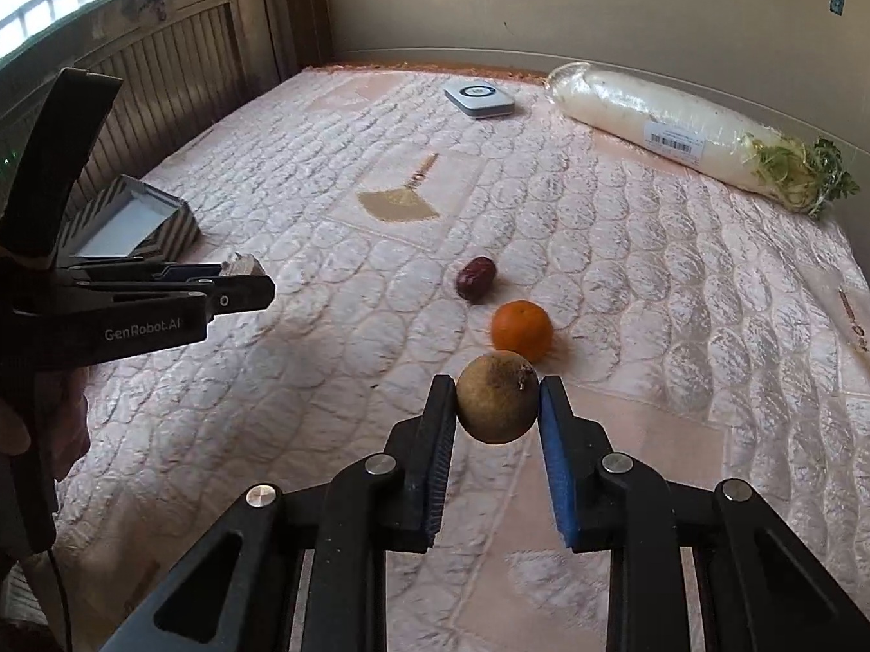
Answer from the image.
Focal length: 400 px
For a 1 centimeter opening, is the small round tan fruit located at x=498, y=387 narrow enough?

Nope.

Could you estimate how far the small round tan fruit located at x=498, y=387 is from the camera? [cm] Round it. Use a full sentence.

From the lens, the small round tan fruit located at x=498, y=387 is about 11 centimeters away.

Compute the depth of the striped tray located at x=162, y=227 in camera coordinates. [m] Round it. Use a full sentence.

The striped tray located at x=162, y=227 appears at a camera distance of 0.24 meters.

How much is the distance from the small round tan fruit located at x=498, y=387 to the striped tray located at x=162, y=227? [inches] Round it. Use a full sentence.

A string stretched from the small round tan fruit located at x=498, y=387 to the striped tray located at x=162, y=227 would measure 12 inches.

